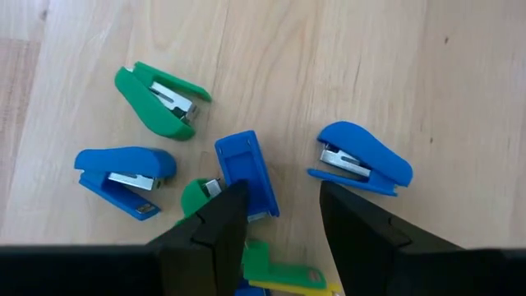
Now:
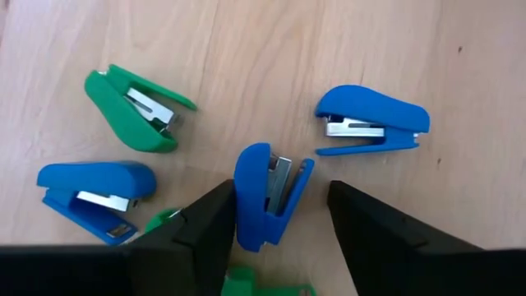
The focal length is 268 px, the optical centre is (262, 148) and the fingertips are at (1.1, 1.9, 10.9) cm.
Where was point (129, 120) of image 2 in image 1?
[153, 109]
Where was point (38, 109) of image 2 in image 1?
[72, 104]
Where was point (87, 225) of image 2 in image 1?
[117, 203]
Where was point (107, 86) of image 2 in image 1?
[134, 80]
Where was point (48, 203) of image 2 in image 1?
[83, 184]
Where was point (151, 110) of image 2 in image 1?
[172, 100]
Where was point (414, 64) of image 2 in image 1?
[405, 58]
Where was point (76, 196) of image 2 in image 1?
[107, 177]
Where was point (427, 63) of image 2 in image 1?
[416, 56]
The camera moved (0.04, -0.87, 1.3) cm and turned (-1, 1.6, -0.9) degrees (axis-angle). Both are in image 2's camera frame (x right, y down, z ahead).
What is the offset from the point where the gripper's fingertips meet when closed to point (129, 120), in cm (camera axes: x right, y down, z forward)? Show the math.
Same point in image 1: (153, 109)
Lens distortion: small
Without the rotation = (153, 109) rotated by (1, -1.6, 0.9) degrees = (145, 102)
Disparity in y = 102 - 120 = -18 px
Pixels from centre = 102 - 148 = -46 px
Depth = (focal length * move down - pixels from centre * move ahead) / disparity = (268 * (-0.87) - (-46) * 1.3) / (-18) = (-233.16 - (-59.8)) / (-18) = -173.36 / (-18) = 9.6 cm
Right of the camera = (x - centre x) * depth / focal length = (129 - 262) * 9.6 / 268 = -4.8 cm
Down from the camera = (y - centre y) * depth / focal length = (120 - 148) * 9.6 / 268 = -1.0 cm
From the fingertips = (right, down, depth) - fingertips = (-4.8, -1.0, 9.6) - (1.1, 1.9, 10.9) = (-5.9, -2.9, -1.3) cm
Between the fingers? no
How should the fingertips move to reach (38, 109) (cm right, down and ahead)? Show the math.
Same point in image 1: (72, 104)
Lens distortion: small
Without the rotation = (72, 104) rotated by (1, -1.6, 0.9) degrees = (61, 95)
Disparity in x = 61 - 38 = 23 px
Pixels from centre = 61 - 262 = -201 px
Depth = (focal length * move right - pixels from centre * move ahead) / disparity = (268 * 0.04 - (-201) * 1.3) / 23 = (10.72 - (-261.3)) / 23 = 272.02 / 23 = 11.8 cm
Right of the camera = (x - centre x) * depth / focal length = (38 - 262) * 11.8 / 268 = -9.9 cm
Down from the camera = (y - centre y) * depth / focal length = (109 - 148) * 11.8 / 268 = -1.7 cm
From the fingertips = (right, down, depth) - fingertips = (-9.9, -1.7, 11.8) - (1.1, 1.9, 10.9) = (-11.0, -3.6, 0.9) cm
Between the fingers? no
